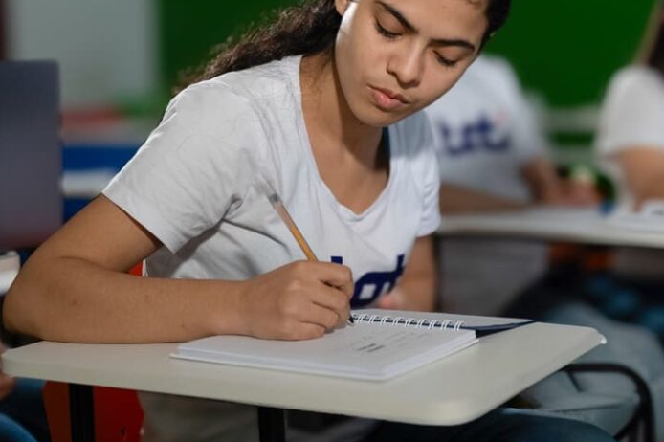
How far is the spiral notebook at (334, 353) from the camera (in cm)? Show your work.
Endpoints: (174, 355), (529, 321)
Physical span ≈ 37.7 cm
Apparent span = √((529 - 174)² + (355 - 321)²) = 357 px
Focal length ≈ 1320 px
Depth = focal length · physical span / apparent span = 1320 · 37.7 / 357 = 139.4 cm
